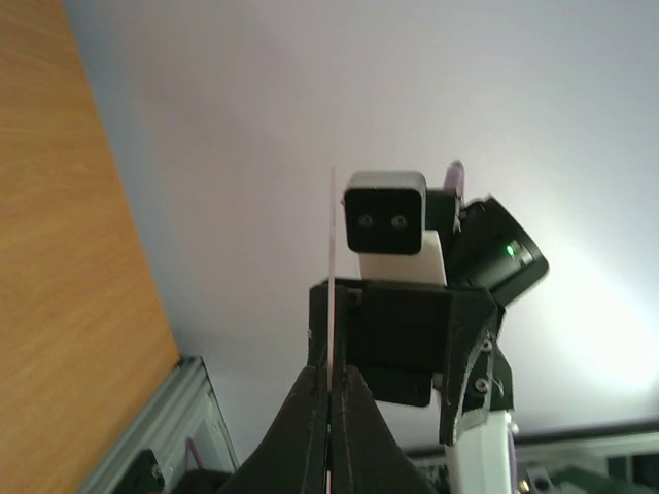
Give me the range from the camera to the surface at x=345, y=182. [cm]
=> 64.9 centimetres
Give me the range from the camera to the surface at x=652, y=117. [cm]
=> 59.6 centimetres
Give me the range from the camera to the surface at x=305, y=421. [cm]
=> 6.7 centimetres
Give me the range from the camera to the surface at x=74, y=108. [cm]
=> 55.1 centimetres
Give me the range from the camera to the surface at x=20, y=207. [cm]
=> 43.4 centimetres
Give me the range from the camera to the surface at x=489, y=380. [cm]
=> 20.9 centimetres
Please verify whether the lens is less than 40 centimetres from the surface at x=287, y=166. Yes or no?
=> no
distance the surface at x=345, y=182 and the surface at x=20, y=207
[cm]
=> 42.7 centimetres
